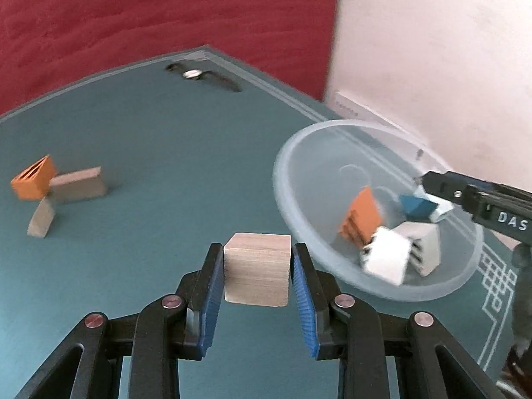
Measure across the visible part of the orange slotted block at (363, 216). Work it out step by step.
Actual size ≈ 4.0 cm
Endpoints: (348, 239), (374, 201)
Size in the image = √((374 - 348)² + (239 - 201)²) = 46 px
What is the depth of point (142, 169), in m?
0.269
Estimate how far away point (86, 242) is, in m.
0.196
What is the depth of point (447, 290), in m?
0.153
